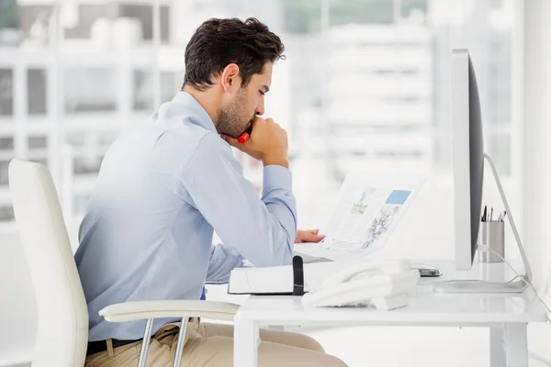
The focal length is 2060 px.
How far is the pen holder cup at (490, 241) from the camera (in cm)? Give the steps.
Edge pixels: (491, 220), (491, 262)
True size across the line of sight ≈ 9.2 cm
Size in the image = 262 − 220 = 42 px
Depth = focal length × true size ÷ size in the image = 2060 × 9.2 ÷ 42 = 451.2 cm
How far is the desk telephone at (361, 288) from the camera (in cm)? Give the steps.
Edge pixels: (303, 295), (407, 295)
True size across the line of sight ≈ 19.0 cm
Size in the image = 407 − 303 = 104 px
Depth = focal length × true size ÷ size in the image = 2060 × 19.0 ÷ 104 = 376.3 cm
